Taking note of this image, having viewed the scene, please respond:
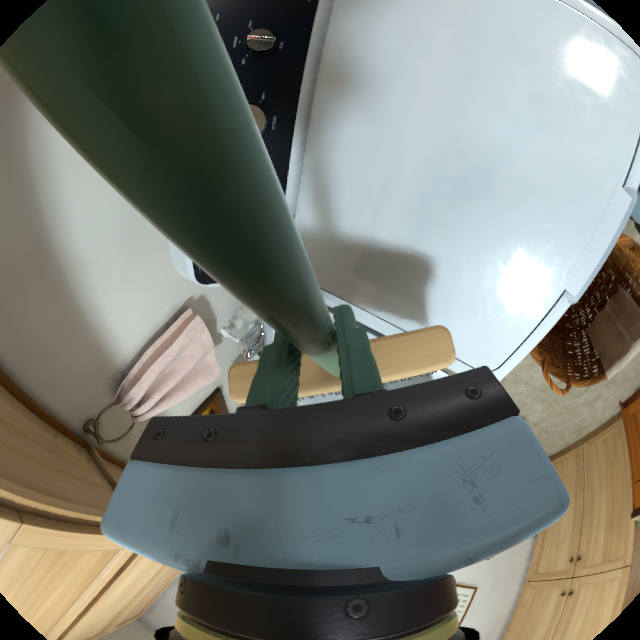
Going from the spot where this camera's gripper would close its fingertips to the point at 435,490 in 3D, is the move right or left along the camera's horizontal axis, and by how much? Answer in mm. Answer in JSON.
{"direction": "right", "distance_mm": 23}

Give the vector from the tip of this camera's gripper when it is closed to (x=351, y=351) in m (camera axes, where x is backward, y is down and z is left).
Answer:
(0.049, 0.010, -0.015)

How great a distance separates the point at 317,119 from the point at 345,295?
29.2 cm

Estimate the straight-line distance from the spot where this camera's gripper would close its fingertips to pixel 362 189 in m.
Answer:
0.251

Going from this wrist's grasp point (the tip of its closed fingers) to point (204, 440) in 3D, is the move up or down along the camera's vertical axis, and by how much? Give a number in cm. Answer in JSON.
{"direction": "down", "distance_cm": 3.0}

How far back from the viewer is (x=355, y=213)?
341 mm

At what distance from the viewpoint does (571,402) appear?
1089 mm

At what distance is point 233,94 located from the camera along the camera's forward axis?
0.064 feet

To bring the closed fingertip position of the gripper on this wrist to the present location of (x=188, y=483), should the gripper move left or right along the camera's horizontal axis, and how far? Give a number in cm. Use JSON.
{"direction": "left", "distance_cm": 3.0}

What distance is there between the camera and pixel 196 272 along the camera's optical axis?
413 millimetres

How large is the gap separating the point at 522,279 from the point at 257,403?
1.161 ft

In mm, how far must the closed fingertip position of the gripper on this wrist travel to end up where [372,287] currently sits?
269

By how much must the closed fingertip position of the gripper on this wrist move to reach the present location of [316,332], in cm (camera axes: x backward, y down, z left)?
(5.9, 0.2, 0.0)

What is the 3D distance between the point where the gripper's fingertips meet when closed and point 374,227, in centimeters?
24.4

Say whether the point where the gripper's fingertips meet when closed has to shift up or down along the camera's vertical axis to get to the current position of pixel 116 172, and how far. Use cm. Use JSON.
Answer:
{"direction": "up", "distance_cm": 1.9}

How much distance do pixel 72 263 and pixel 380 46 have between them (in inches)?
23.51

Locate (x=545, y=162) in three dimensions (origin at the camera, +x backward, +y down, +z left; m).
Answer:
(-0.166, -0.180, -0.258)

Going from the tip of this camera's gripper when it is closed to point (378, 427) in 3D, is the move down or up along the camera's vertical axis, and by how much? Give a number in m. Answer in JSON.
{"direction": "down", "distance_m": 0.022}

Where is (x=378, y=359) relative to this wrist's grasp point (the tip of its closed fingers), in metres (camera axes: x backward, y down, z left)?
(-0.113, 0.040, -0.065)

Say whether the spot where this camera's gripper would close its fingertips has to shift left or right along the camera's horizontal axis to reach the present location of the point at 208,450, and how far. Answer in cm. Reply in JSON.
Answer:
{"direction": "left", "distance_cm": 2.8}
